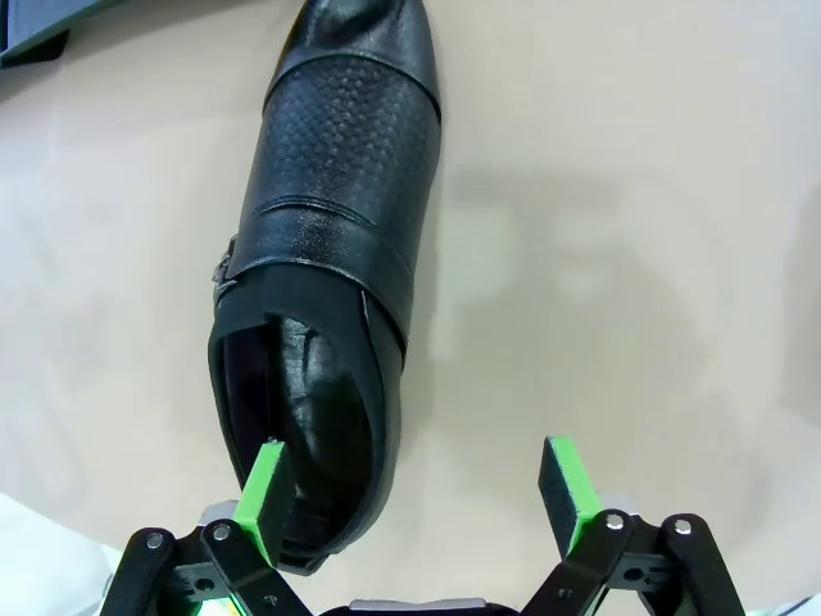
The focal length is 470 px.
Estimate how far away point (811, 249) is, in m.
0.190
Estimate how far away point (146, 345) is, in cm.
26.6
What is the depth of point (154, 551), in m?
0.081
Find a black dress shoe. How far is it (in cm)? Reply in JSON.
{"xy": [314, 294], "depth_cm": 14.3}
